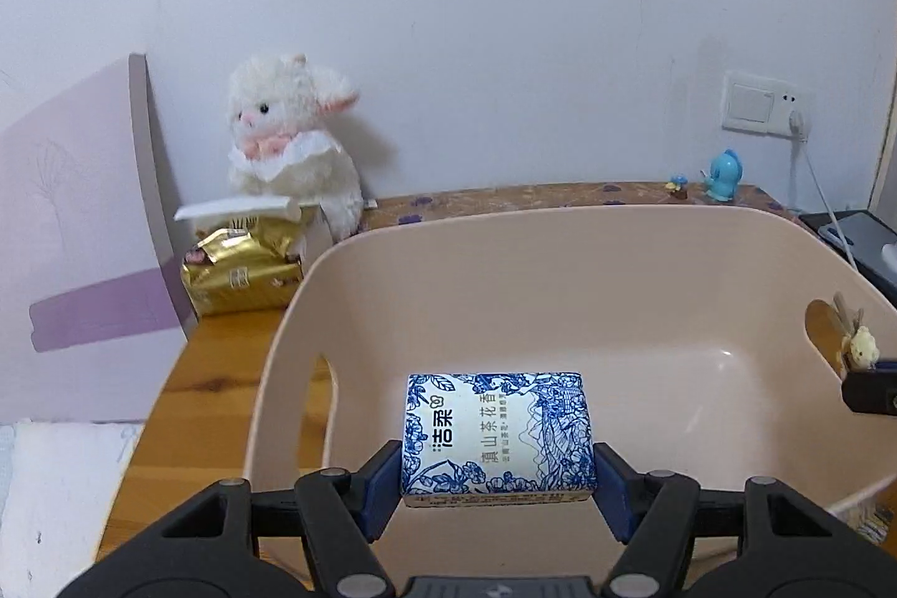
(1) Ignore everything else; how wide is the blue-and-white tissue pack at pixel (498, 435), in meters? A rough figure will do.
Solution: 0.06 meters
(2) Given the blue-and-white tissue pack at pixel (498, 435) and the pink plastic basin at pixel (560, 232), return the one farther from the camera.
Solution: the pink plastic basin
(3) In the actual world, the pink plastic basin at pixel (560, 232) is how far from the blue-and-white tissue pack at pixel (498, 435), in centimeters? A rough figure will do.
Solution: 15 centimeters
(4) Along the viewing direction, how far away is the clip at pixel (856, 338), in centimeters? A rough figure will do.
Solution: 16 centimeters
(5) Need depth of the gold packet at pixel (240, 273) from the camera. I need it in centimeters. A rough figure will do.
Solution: 38 centimeters
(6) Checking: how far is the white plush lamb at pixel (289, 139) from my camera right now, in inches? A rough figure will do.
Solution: 16 inches
